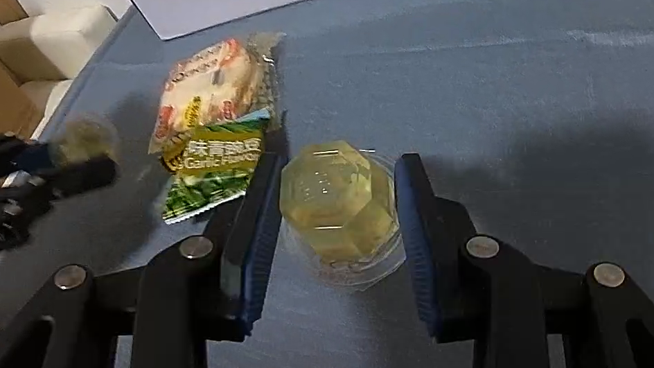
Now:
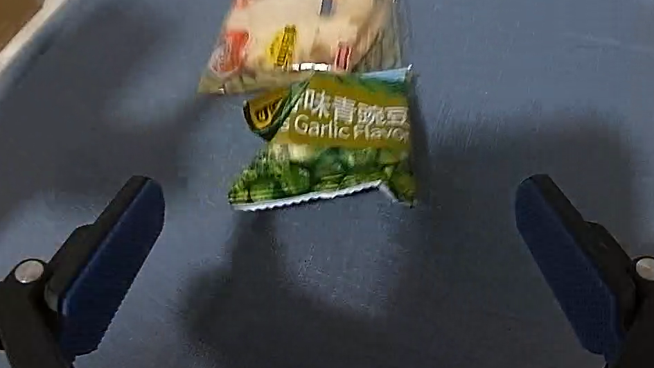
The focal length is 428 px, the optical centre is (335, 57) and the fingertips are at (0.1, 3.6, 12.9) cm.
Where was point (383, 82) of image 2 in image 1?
[246, 122]
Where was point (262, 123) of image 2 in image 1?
[175, 166]
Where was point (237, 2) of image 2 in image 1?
[166, 86]
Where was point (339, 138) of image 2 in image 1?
[213, 166]
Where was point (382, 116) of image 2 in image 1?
[241, 147]
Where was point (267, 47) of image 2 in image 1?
[184, 114]
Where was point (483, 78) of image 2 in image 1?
[332, 102]
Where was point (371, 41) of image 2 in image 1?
[251, 94]
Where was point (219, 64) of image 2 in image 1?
[158, 132]
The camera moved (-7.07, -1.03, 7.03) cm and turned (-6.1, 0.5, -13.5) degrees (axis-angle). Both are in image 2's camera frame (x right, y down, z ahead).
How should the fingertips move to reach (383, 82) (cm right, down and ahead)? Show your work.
Match in image 1: (246, 122)
Lens distortion: small
Corrected for the turn = (246, 122) rotated by (6.1, -0.5, 13.5) degrees = (236, 54)
Parallax in x = 236 - 383 = -147 px
Pixels from centre = 236 - 335 = -99 px
Depth = (focal length * move right - pixels from centre * move ahead) / parallax = (428 * (-7.07) - (-99) * 7.03) / (-147) = (-3025.96 - (-695.97)) / (-147) = -2329.99 / (-147) = 15.9 cm
Right of the camera = (x - centre x) * depth / focal length = (383 - 335) * 15.9 / 428 = 1.8 cm
Down from the camera = (y - centre y) * depth / focal length = (82 - 57) * 15.9 / 428 = 0.9 cm
Offset = (right, down, depth) - fingertips = (1.8, 0.9, 15.9) - (0.1, 3.6, 12.9) = (1.7, -2.7, 3.0) cm
Between the fingers? no
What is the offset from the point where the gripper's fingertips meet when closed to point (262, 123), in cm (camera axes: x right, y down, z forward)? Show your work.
Match in image 1: (175, 166)
Lens distortion: too large to triangulate
Estimated depth: about 13.8 cm
Right of the camera = (x - centre x) * depth / focal length = (262 - 335) * 13.8 / 428 = -2.4 cm
Down from the camera = (y - centre y) * depth / focal length = (123 - 57) * 13.8 / 428 = 2.1 cm
Offset = (right, down, depth) - fingertips = (-2.4, 2.1, 13.8) - (0.1, 3.6, 12.9) = (-2.5, -1.5, 0.9) cm
Between the fingers? maybe
